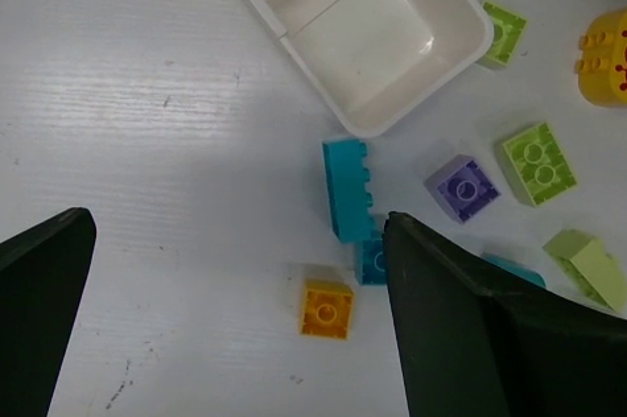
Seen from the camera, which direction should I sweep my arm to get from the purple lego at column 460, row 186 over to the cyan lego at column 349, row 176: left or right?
Left

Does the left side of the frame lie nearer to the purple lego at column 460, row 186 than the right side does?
No

